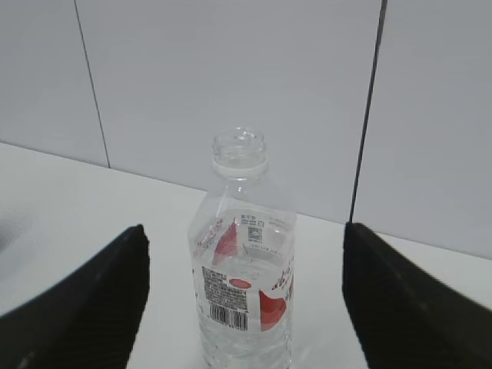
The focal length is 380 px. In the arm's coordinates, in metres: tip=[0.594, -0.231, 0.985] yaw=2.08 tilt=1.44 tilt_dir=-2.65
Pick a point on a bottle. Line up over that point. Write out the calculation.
Bottle: at (241, 232)
Where the gripper would land: below the picture
Gap right in the picture ≈ 0.006 m
Gap up in the picture ≈ 0.078 m
Picture right, in the arm's axes = (cos(yaw), sin(yaw)) = (cos(2.08), sin(2.08)) = (-0.487, 0.873)
Picture up, in the arm's axes = (-sin(yaw), cos(yaw)) = (-0.873, -0.487)
Move = gap right × picture right + gap up × picture up = 0.006 × (-0.487, 0.873) + 0.078 × (-0.873, -0.487) = (-0.071, -0.033) m
New position = tip + move = (0.594, -0.231) + (-0.071, -0.033) = (0.523, -0.264) m
Length of the move = √((-0.071)² + (-0.033)²) = 0.078 m
Lined up already (within 0.02 m)? 0.078 ≥ 0.02, so no
